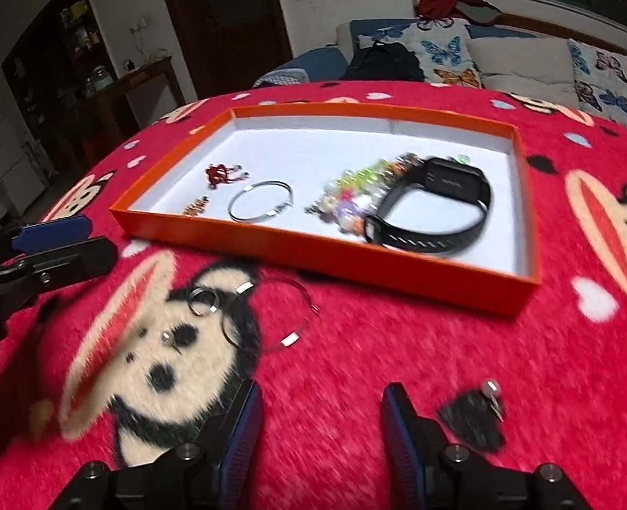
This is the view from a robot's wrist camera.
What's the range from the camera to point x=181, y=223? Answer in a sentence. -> I'd say 200 mm.
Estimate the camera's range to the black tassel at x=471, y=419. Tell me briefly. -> Looks like 109 mm.
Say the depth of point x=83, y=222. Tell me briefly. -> 187 mm, roughly.
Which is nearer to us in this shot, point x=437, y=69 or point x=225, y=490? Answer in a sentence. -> That's point x=225, y=490.
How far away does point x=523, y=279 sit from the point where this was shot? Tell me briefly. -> Roughly 120 mm.
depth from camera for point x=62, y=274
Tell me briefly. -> Somewhere near 113 mm.
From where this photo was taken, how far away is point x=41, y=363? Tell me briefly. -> 173 mm, roughly.
